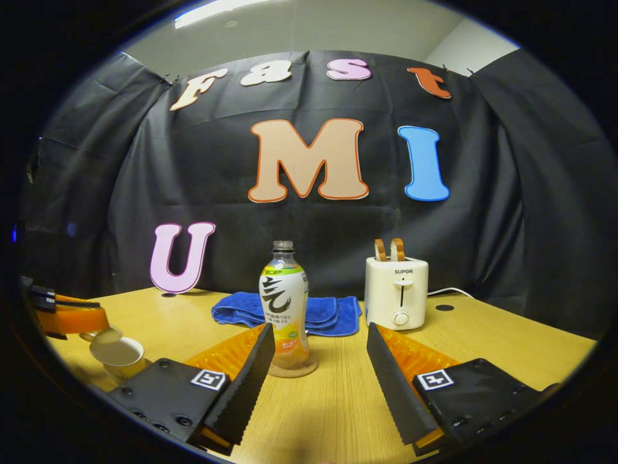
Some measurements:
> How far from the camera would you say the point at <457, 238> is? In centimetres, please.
approx. 55.7 cm
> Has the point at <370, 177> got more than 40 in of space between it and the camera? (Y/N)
N
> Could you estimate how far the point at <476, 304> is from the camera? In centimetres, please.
approx. 43.1 cm
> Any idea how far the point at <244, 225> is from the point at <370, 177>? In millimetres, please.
approx. 444 mm
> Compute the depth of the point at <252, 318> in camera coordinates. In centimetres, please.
approx. 41.5 cm
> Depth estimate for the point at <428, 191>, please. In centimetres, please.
approx. 57.3 cm
